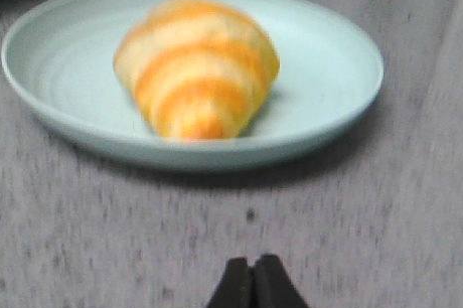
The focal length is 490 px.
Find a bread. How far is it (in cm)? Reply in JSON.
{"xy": [198, 65], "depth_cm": 22.5}
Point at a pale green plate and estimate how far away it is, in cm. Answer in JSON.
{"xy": [59, 47], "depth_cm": 29.0}
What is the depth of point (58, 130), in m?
0.219
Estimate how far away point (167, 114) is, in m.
0.221
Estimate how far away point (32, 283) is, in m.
0.168
